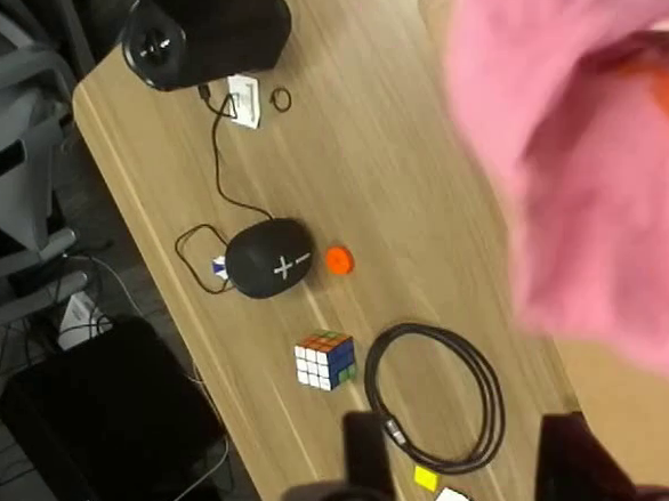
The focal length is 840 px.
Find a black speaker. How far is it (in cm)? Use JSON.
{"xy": [208, 27], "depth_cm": 91.9}
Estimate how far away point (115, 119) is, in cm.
129.4
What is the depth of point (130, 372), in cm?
269.8
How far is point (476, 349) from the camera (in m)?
1.018
